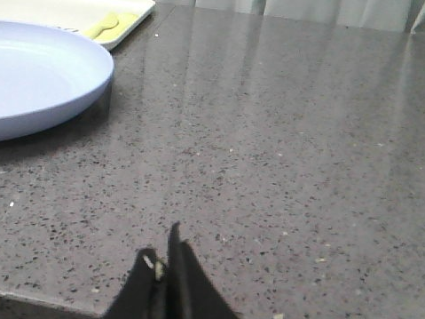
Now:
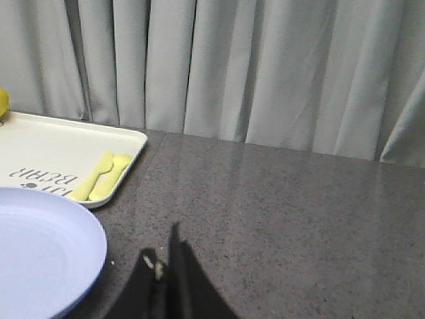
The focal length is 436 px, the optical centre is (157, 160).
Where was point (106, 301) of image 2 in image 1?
[114, 121]
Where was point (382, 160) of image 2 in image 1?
[413, 31]
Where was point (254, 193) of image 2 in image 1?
[274, 51]
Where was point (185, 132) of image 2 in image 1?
[197, 5]
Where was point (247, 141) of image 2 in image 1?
[266, 13]
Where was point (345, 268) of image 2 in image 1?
[379, 107]
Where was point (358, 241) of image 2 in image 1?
[392, 88]
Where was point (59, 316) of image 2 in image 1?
[61, 115]
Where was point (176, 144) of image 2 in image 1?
[187, 13]
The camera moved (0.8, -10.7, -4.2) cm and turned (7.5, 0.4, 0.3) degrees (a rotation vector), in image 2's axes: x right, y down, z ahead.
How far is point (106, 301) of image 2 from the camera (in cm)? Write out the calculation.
Same point in image 1: (114, 121)
Lens distortion: small
With the camera's turn undone = (114, 121) rotated by (-7.5, -0.4, -0.3) degrees = (111, 178)
Shift in y = 178 - 301 = -123 px
Pixels from centre = 178 - 160 = 18 px
Depth = (focal length * move down - pixels from centre * move ahead) / shift = (436 * (-10.7) - 18 * (-4.2)) / (-123) = (-4665.2 - (-75.6)) / (-123) = -4589.6 / (-123) = 37.3 cm
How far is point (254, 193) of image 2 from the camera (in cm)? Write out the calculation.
Same point in image 1: (274, 51)
Lens distortion: small
With the camera's turn undone = (274, 51) rotated by (-7.5, -0.4, -0.3) degrees = (268, 110)
Shift in y = 110 - 193 = -83 px
Pixels from centre = 110 - 160 = -50 px
Depth = (focal length * move down - pixels from centre * move ahead) / shift = (436 * (-10.7) - (-50) * (-4.2)) / (-83) = (-4665.2 - 210) / (-83) = -4875.2 / (-83) = 58.7 cm
